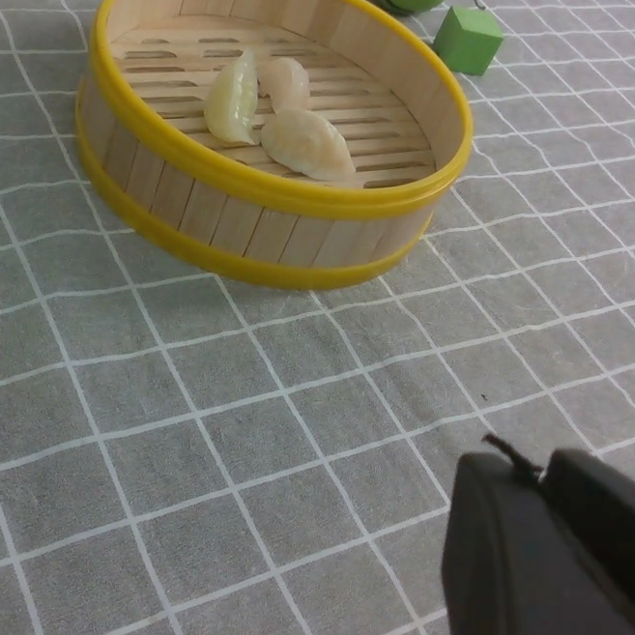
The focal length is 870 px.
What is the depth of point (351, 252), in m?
0.46
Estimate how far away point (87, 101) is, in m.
0.48
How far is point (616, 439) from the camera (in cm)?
47.7
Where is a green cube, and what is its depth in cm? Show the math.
Location: (465, 43)
Opposite edges: (440, 26), (495, 53)
Apparent size = √((495 − 440)² + (53 − 26)²) = 61 px
Physical size ≈ 4.6 cm
Depth = focal length × physical size / apparent size = 870 × 4.6 / 61 = 65.6 cm
